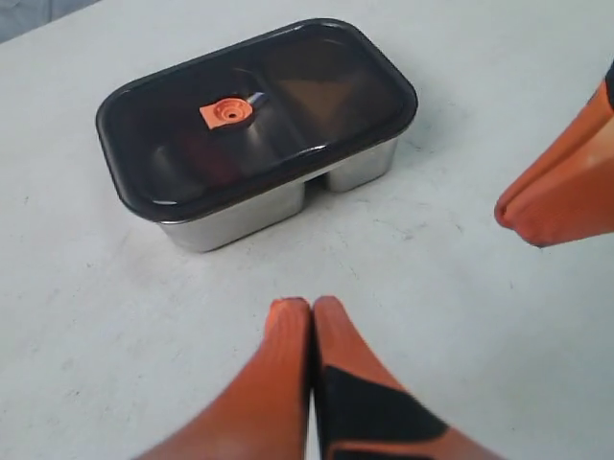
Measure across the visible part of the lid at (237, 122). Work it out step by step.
Actual size ≈ 22.2 cm
Endpoints: (110, 169), (392, 66)
Size in pixels = √((392 - 110)² + (169 - 66)²) = 300 px
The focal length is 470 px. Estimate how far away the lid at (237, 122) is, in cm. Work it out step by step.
Depth = focal length × actual size / size in pixels = 470 × 22.2 / 300 = 34.8 cm
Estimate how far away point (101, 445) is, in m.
0.294
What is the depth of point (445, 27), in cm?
50.3
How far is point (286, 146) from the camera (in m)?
0.324
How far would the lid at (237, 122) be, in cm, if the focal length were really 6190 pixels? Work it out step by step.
Depth = focal length × actual size / size in pixels = 6190 × 22.2 / 300 = 458.1 cm
